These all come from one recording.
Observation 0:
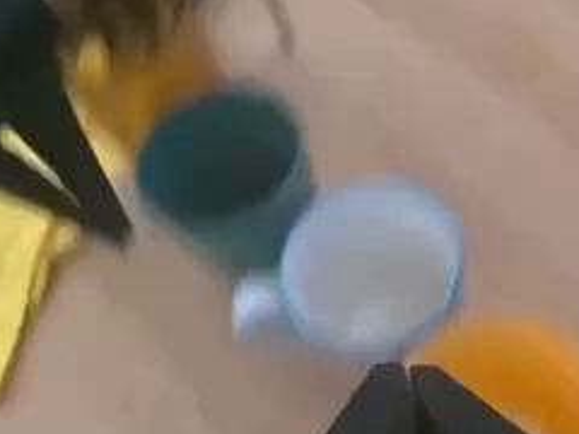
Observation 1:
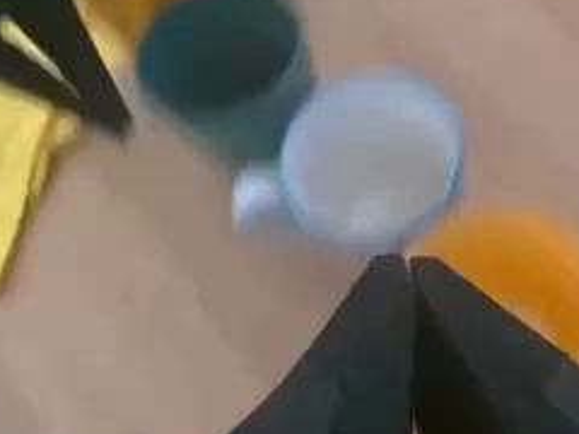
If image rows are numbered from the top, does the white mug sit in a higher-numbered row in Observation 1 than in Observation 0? no
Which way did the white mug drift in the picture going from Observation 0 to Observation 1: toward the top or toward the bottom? toward the top
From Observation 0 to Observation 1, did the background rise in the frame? yes
